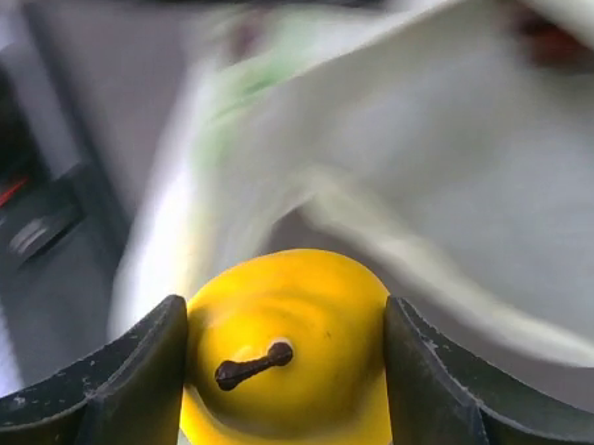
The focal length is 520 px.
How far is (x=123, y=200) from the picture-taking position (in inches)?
15.80

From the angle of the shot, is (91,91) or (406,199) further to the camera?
(91,91)

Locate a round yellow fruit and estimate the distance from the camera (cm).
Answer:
(303, 406), 11.6 cm

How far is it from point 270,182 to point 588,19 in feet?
0.681

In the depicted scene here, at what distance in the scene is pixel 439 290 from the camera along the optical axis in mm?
283

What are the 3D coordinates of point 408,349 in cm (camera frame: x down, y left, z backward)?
(2.8, -2.4, -11.0)

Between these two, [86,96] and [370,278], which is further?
[86,96]

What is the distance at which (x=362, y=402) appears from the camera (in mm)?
124

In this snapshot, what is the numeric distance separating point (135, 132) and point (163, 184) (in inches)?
2.26

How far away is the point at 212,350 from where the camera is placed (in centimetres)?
12.2

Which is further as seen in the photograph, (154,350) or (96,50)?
(96,50)

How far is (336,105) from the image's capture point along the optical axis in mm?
336

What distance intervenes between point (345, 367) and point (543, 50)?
248 mm

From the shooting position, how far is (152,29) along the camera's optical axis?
42.5cm

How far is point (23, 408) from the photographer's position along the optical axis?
0.234 ft

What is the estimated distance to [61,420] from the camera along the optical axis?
0.211 ft

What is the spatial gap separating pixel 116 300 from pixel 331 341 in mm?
294

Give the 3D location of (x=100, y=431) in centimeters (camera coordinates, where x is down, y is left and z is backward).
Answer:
(2.9, 2.7, -7.0)
